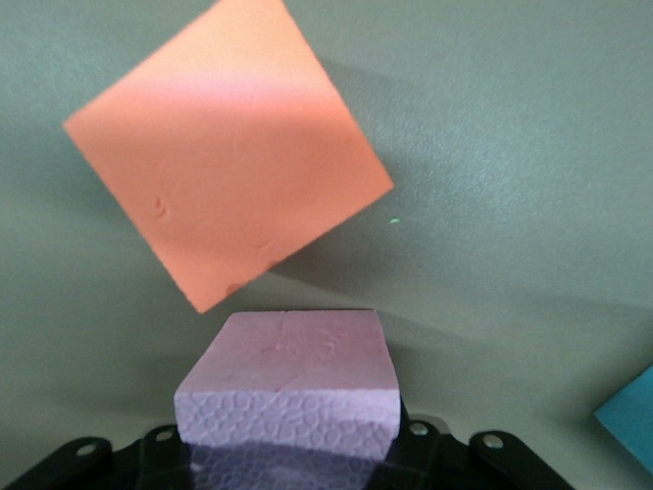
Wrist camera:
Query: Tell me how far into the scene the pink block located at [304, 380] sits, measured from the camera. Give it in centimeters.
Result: 10.9 cm
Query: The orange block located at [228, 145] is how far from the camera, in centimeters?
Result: 9.5 cm
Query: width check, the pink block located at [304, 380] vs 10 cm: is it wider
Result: no
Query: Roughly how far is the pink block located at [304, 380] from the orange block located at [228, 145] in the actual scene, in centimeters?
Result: 6.5 cm
